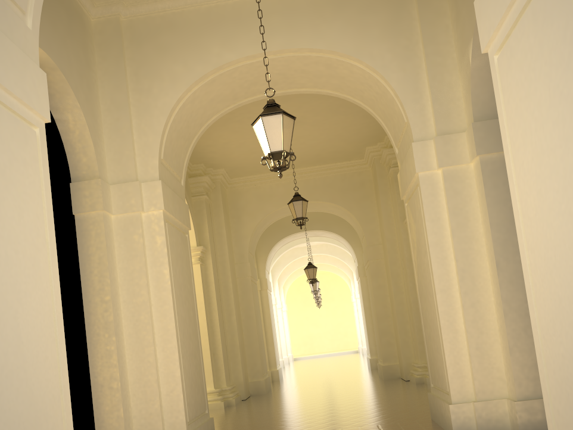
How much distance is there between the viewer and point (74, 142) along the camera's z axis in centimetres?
726

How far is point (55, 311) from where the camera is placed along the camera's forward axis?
4.02m

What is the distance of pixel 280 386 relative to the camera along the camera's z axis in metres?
16.7

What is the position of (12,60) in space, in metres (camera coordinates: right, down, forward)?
(-2.03, -1.12, 4.10)

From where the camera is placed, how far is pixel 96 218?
7.13 meters

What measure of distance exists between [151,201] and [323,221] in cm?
1348

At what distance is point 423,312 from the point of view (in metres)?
7.97

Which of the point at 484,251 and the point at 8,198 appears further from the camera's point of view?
the point at 484,251

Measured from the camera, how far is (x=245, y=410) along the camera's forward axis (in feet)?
38.7

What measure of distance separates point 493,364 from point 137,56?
6572mm

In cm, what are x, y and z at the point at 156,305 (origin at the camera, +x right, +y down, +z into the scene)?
(-182, 126, 720)

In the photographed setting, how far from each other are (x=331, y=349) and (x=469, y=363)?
3521 cm

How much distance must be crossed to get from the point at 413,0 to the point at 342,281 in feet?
115

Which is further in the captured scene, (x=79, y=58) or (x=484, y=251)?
(x=79, y=58)

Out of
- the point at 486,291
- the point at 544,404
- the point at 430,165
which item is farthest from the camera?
the point at 430,165

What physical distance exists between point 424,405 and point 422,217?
4004mm

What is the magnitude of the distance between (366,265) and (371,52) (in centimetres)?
976

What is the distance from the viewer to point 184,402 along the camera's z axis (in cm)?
693

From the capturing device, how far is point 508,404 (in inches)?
250

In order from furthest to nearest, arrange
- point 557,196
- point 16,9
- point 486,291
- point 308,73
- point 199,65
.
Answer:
point 308,73
point 199,65
point 486,291
point 16,9
point 557,196

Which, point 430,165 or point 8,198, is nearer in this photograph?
point 8,198

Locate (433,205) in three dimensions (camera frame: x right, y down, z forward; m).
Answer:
(2.00, -0.12, 7.22)

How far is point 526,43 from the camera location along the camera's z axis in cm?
361
